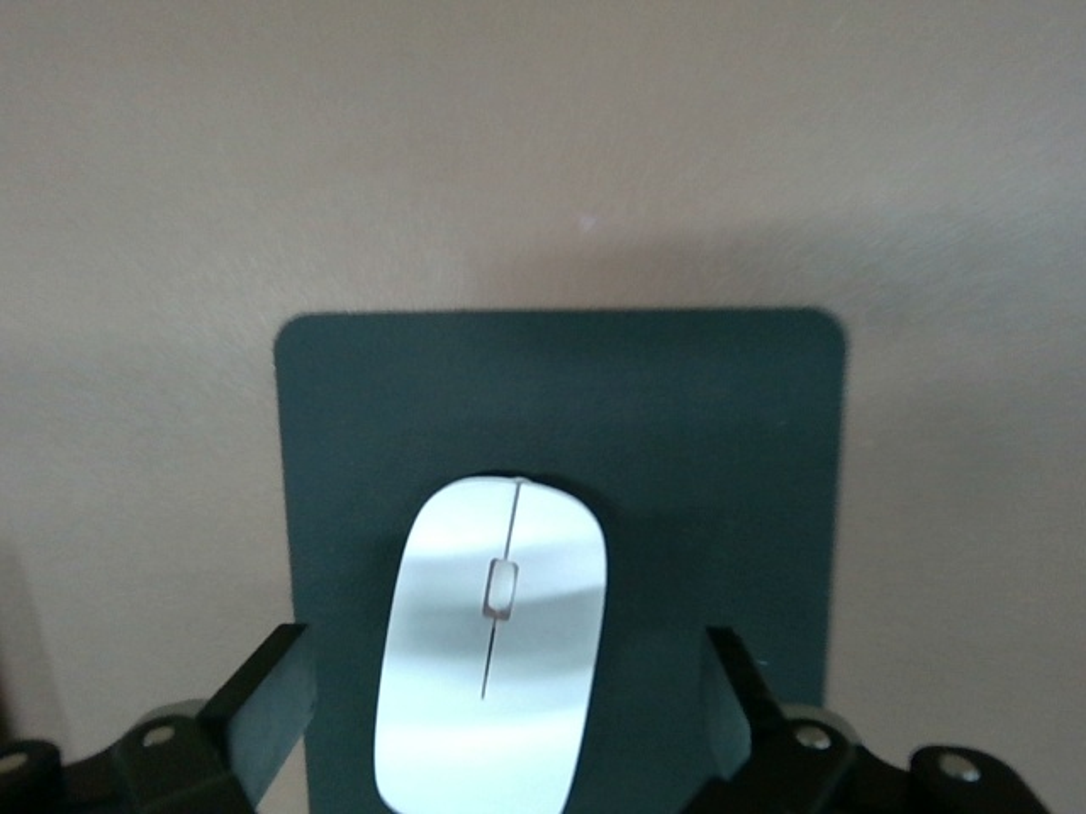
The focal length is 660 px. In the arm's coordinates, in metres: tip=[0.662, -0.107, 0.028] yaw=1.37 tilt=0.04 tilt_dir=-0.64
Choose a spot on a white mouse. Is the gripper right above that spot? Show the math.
White mouse: at (496, 619)
Spot straight below the gripper: (510, 639)
Error right in the picture ≈ -0.004 m
Error up in the picture ≈ 0.005 m
Picture right, in the arm's axes = (cos(yaw), sin(yaw)) = (cos(1.37), sin(1.37)) = (0.199, 0.980)
Picture up, in the arm's axes = (-sin(yaw), cos(yaw)) = (-0.980, 0.199)
Move = error right × picture right + error up × picture up = -0.004 × (0.199, 0.980) + 0.005 × (-0.980, 0.199) = (-0.006, -0.003) m
New position = tip + move = (0.662, -0.107) + (-0.006, -0.003) = (0.656, -0.110) m
Length of the move = √((-0.006)² + (-0.003)²) = 0.007 m
Lined up (within 0.02 m)? 0.007 < 0.02, so yes
